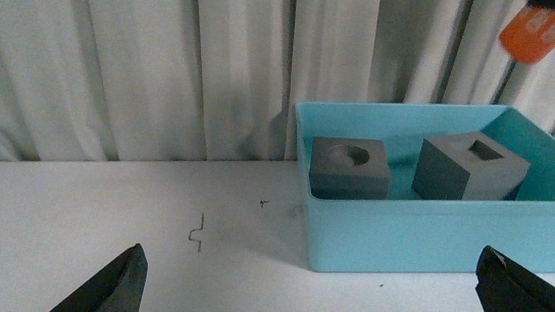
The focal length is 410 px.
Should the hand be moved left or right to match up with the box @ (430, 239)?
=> Right
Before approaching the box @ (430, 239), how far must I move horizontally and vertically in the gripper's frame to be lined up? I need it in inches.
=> Right by 6.1 in / down by 7.8 in
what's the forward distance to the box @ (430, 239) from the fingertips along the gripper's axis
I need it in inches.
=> 9.3 in
